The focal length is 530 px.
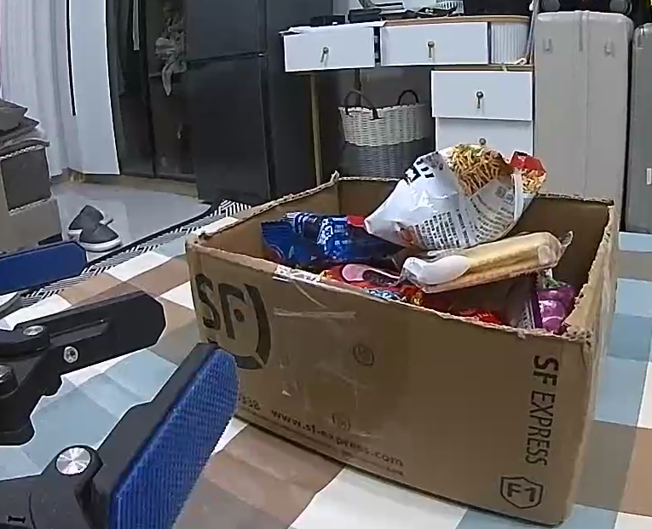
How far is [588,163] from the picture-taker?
1.788 m

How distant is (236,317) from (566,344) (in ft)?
0.560

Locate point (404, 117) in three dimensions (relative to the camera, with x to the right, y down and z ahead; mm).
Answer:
(345, -666, 2290)

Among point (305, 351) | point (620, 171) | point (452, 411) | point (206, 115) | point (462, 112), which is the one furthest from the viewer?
point (206, 115)

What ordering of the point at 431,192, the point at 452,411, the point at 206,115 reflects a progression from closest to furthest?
the point at 452,411 → the point at 431,192 → the point at 206,115

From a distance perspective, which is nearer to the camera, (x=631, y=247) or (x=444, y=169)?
(x=444, y=169)

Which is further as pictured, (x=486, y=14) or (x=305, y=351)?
(x=486, y=14)

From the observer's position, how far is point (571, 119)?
1757mm

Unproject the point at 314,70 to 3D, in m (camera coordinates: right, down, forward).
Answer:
(-0.079, -0.875, 2.284)

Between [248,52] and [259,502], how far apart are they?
2.494 m

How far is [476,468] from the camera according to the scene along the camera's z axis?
22.0 centimetres

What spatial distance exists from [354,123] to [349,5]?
834 mm

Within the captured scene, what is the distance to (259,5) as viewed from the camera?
2294mm

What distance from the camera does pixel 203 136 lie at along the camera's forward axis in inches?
114.12

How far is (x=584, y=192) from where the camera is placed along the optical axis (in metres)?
1.841

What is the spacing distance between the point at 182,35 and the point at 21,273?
2937 mm

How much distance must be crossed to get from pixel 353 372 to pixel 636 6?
2071 millimetres

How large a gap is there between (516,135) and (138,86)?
97.79 inches

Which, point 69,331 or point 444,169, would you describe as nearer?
point 69,331

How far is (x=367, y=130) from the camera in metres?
2.305

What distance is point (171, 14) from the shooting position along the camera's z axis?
2.825 metres

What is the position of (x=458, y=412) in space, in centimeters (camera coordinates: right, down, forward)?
(5.3, 6.4, 21.2)

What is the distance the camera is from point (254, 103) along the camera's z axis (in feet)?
8.370
